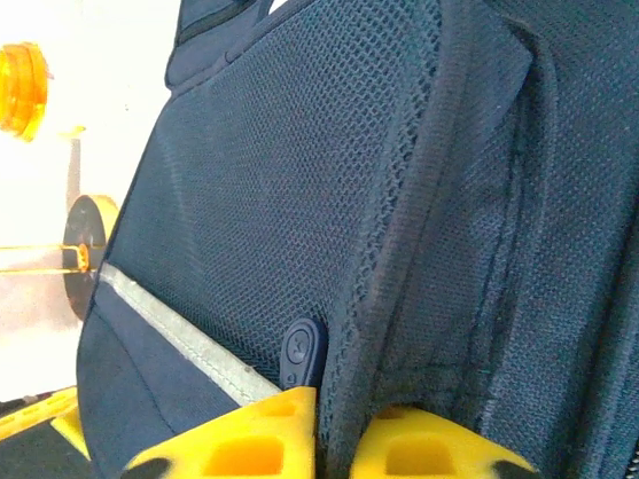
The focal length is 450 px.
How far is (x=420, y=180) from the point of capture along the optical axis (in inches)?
3.03

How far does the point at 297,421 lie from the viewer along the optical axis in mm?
75

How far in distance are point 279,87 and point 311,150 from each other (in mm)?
28

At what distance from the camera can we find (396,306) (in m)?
0.08

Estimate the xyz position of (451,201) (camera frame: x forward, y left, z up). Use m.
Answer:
(0.086, -0.025, 0.007)

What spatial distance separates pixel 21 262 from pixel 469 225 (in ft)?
1.81

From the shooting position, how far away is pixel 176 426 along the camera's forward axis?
147 millimetres

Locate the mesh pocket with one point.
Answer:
(308, 190)

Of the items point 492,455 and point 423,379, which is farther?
point 423,379

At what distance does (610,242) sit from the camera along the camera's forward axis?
0.327ft

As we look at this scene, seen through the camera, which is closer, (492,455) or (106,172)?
(492,455)

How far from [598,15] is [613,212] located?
4.5 centimetres

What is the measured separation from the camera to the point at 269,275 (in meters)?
0.12

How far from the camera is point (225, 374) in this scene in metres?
0.12

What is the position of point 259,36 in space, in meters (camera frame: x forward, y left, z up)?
(0.143, 0.019, 0.065)

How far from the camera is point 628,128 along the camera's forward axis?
0.321ft

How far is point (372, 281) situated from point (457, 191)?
2.6 centimetres

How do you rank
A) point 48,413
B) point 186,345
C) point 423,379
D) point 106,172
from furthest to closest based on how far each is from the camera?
1. point 106,172
2. point 48,413
3. point 186,345
4. point 423,379
